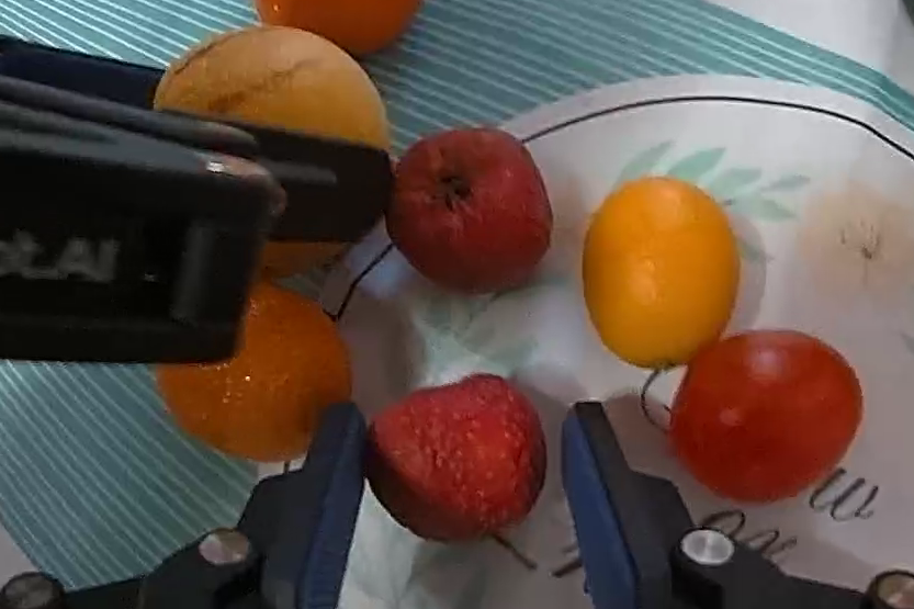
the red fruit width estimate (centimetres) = 3.1
